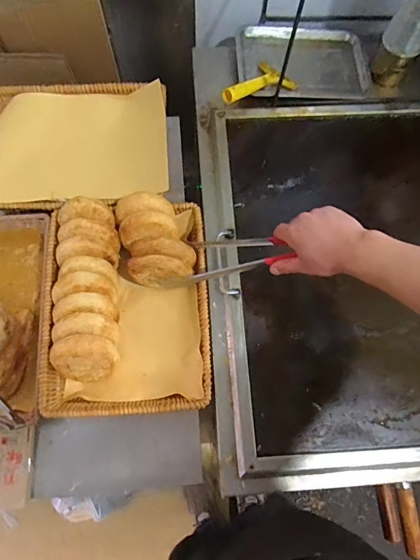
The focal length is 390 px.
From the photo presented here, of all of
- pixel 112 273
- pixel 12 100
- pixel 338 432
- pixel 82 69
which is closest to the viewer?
pixel 338 432

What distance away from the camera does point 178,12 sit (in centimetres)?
90.3

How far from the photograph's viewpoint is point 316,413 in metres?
0.66

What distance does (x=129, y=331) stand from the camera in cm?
74.8

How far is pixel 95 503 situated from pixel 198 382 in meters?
0.35

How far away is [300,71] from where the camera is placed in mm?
855

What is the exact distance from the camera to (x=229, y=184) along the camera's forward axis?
785 mm

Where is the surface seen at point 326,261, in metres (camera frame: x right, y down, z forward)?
(0.153, -0.024, 0.516)

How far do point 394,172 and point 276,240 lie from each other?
38.8 cm

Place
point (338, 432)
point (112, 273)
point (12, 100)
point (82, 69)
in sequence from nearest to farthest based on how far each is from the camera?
1. point (338, 432)
2. point (112, 273)
3. point (12, 100)
4. point (82, 69)

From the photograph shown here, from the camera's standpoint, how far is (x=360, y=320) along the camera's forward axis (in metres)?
0.71

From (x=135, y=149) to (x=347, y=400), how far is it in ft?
2.14

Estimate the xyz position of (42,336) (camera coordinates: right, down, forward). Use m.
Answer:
(-0.289, 0.098, 0.676)

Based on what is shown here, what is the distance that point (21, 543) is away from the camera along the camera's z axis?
1254 mm

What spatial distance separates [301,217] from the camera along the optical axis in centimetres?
54.9

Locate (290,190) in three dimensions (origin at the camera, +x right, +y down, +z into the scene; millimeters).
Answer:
(166, -185, 806)

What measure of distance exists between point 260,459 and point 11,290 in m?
0.56

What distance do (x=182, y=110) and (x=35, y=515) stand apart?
1346mm

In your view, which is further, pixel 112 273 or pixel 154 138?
pixel 154 138

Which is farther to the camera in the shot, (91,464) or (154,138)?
(154,138)

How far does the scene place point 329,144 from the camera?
0.82m

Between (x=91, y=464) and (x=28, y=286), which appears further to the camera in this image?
(x=28, y=286)

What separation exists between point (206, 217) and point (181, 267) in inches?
5.25
